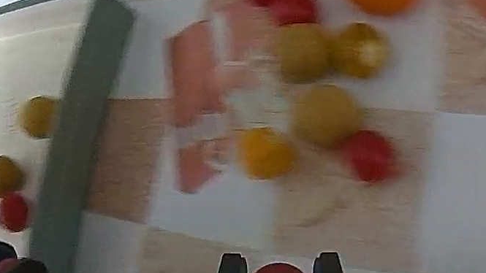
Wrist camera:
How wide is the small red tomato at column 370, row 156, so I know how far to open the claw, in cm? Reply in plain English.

The small red tomato at column 370, row 156 has a width of 1.7cm.

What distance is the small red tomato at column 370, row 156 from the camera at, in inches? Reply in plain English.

The distance between the lens and the small red tomato at column 370, row 156 is 6.5in.

